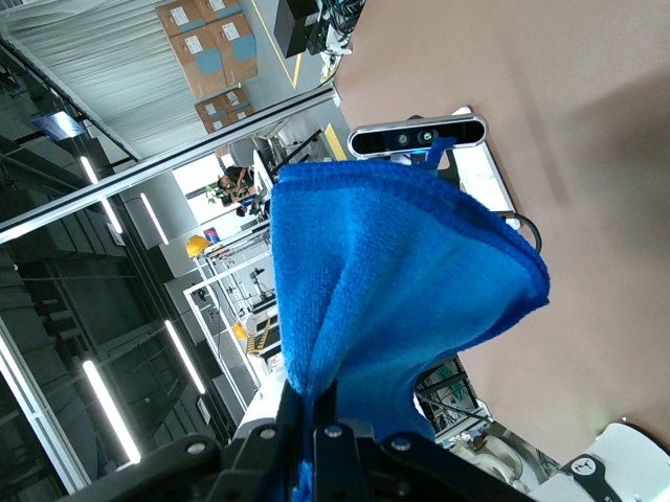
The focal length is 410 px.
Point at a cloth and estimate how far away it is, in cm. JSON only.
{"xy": [387, 283], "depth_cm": 15.9}
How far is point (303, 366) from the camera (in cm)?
14.9
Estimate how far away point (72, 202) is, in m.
1.218
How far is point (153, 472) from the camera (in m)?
0.099
